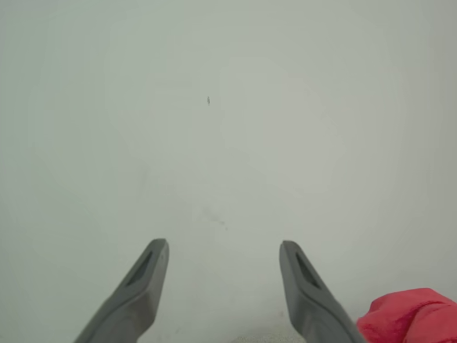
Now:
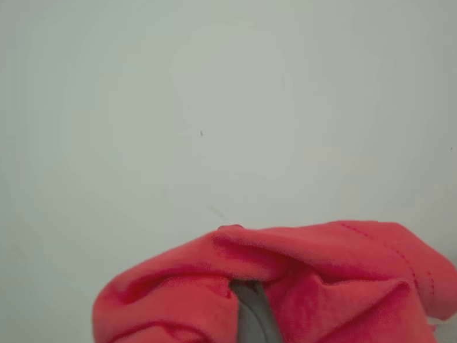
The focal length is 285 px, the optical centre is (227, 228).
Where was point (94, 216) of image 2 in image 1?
[32, 199]
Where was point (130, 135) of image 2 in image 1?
[100, 81]
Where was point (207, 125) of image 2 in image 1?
[221, 86]
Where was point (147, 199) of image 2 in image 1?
[114, 184]
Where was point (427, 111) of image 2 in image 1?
out of view
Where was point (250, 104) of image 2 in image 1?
[290, 64]
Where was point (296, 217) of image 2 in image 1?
[324, 239]
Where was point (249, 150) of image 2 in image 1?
[276, 135]
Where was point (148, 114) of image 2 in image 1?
[133, 53]
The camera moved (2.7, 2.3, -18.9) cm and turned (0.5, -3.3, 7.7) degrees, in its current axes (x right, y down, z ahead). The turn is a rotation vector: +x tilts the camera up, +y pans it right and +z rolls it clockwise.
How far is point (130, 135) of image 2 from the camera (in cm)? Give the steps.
Same point in image 1: (100, 81)
Lens distortion: small
Without the rotation = (100, 81) rotated by (-0.5, 3.3, -7.7) degrees = (102, 104)
Disparity in y = 104 - 135 = -31 px
Pixels from centre = 104 - 228 = -124 px
Depth = (focal length × move down - pixels from centre × move ahead) / disparity = (285 × 2.3 - (-124) × (-18.9)) / (-31) = (655.5 - 2343.6) / (-31) = -1688.1 / (-31) = 54.5 cm
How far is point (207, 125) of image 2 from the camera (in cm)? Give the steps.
Same point in image 1: (221, 86)
Lens distortion: small
Without the rotation = (221, 86) rotated by (-0.5, 3.3, -7.7) degrees = (219, 90)
Disparity in y = 90 - 125 = -35 px
Pixels from centre = 90 - 228 = -138 px
Depth = (focal length × move down - pixels from centre × move ahead) / disparity = (285 × 2.3 - (-138) × (-18.9)) / (-35) = (655.5 - 2608.2) / (-35) = -1952.7 / (-35) = 55.8 cm
